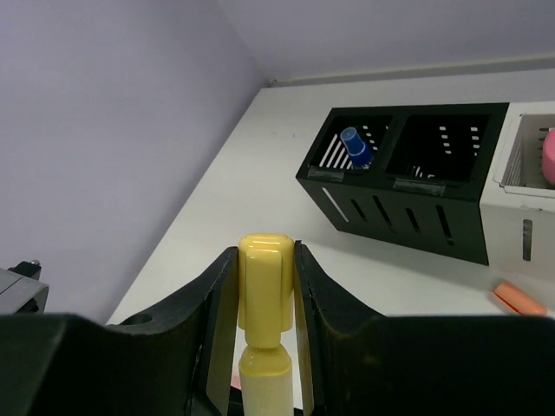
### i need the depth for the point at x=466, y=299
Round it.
~35 centimeters

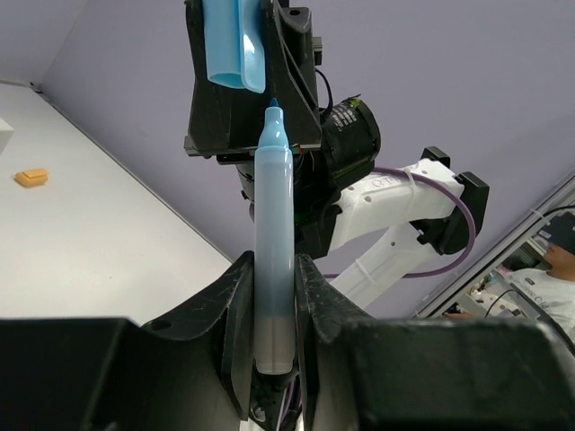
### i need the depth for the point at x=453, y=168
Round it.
~72 centimeters

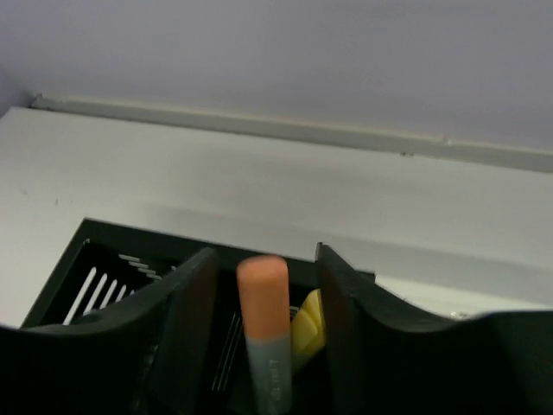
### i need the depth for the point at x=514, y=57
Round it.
~29 centimeters

